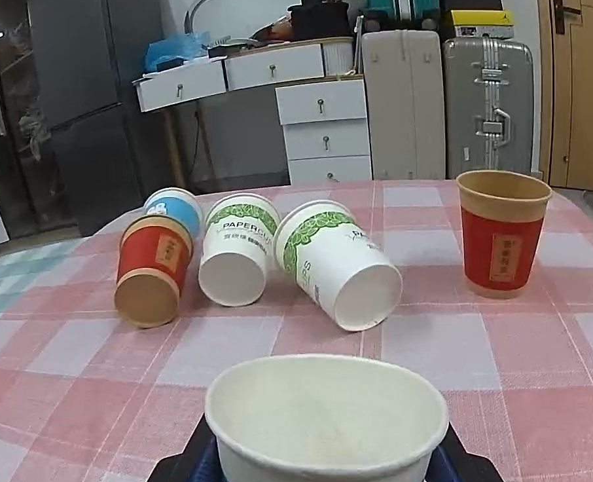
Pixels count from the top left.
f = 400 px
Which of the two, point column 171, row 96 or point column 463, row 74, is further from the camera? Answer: The farther one is point column 171, row 96.
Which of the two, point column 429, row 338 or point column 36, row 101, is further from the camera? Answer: The farther one is point column 36, row 101.
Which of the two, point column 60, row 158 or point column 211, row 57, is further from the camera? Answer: The farther one is point column 60, row 158.
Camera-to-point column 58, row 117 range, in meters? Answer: It's 2.07 meters away.
